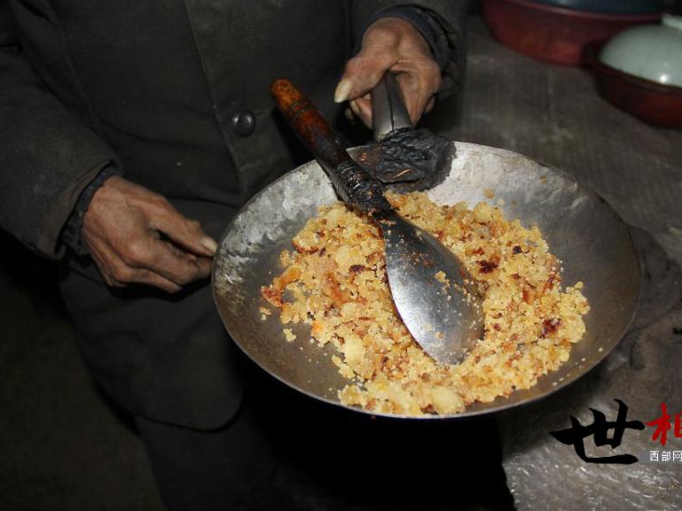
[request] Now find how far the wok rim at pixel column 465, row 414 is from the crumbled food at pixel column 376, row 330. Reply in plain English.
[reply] It's about 114 mm.
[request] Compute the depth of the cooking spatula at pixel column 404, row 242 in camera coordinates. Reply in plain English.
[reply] The depth is 619 mm.
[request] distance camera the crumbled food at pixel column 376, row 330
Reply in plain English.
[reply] The depth is 616 mm.
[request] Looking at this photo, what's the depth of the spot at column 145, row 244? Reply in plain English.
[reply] Maybe 691 mm.
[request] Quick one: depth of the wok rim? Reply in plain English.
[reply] Approximately 526 mm.
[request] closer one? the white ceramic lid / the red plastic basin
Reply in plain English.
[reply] It's the white ceramic lid.
